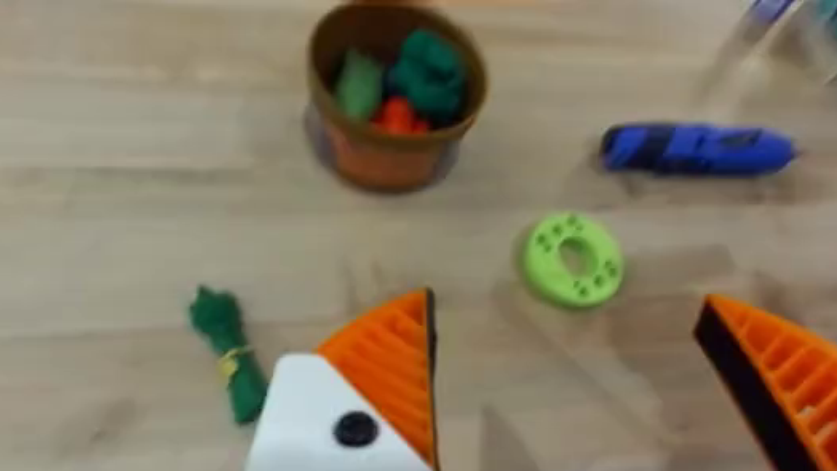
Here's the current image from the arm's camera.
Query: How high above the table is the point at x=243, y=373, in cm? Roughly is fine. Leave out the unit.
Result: 2
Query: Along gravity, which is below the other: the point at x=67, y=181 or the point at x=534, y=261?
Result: point at x=67, y=181
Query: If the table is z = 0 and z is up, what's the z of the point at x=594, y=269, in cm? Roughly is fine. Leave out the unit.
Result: 2
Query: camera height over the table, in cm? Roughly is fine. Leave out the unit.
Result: 44
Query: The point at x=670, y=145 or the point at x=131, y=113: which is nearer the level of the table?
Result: point at x=131, y=113
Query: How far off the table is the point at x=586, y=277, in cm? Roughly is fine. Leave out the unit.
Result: 2
